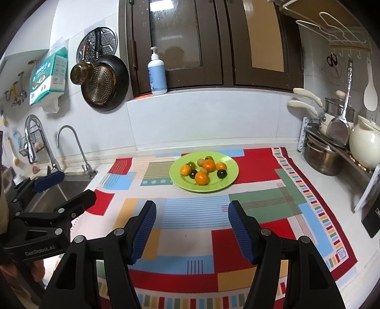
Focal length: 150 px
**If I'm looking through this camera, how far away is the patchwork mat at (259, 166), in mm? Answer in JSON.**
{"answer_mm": 474}

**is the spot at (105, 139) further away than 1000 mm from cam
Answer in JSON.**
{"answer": false}

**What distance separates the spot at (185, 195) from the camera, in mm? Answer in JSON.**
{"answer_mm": 392}

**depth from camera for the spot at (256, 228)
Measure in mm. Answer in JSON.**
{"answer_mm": 79}

